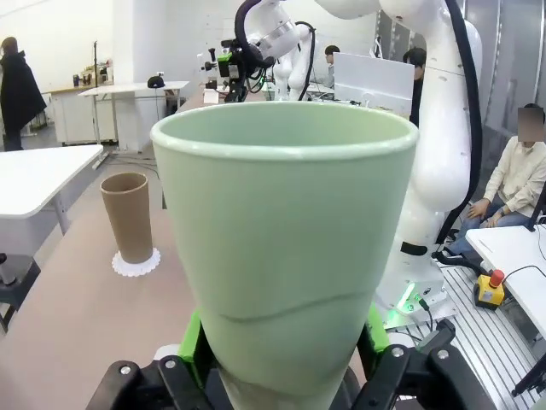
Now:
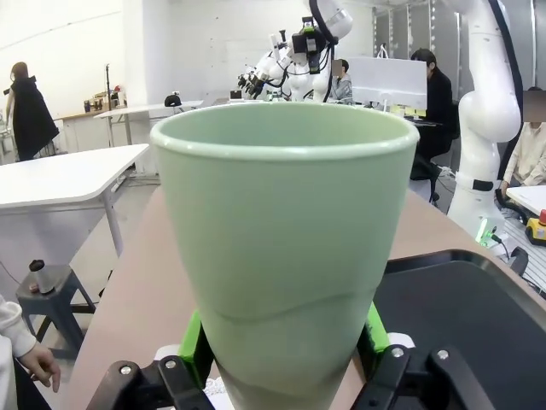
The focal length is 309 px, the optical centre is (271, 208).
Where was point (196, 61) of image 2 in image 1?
[191, 37]
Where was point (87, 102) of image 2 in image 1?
[76, 77]
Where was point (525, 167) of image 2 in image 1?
[511, 187]
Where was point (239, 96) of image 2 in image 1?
[214, 85]
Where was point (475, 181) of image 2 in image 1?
[404, 244]
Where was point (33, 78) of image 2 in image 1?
[22, 52]
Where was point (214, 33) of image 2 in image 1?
[211, 11]
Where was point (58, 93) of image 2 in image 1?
[51, 64]
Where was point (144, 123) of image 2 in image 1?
[129, 102]
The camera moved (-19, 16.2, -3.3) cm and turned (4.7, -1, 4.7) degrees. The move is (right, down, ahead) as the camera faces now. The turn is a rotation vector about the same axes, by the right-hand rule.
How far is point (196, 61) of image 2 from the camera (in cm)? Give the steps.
Same point in image 1: (191, 37)
Lens distortion: too large to triangulate
Estimated depth ≈ 468.4 cm
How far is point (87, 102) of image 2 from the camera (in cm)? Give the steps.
Same point in image 1: (76, 77)
Lens distortion: too large to triangulate
Estimated depth ≈ 353.5 cm
